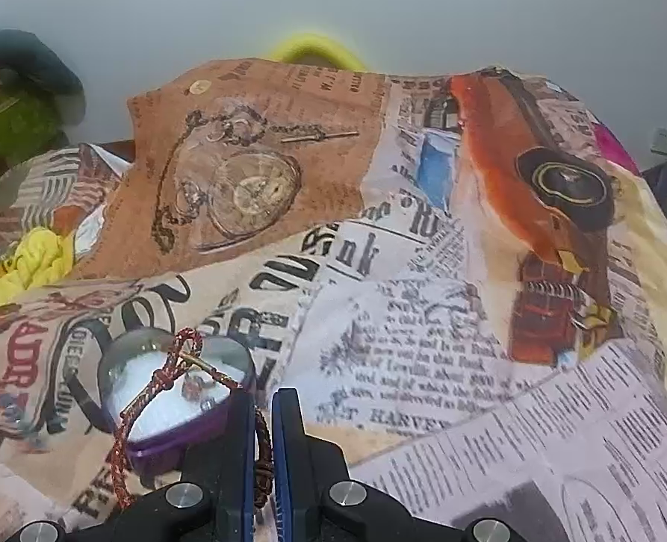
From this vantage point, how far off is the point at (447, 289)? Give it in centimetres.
Its depth is about 34.2 cm.
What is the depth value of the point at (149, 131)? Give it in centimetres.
Estimated at 65.1 cm.
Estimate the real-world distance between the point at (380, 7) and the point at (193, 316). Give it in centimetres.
About 120.0 cm, straight-line.
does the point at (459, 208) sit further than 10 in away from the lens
yes
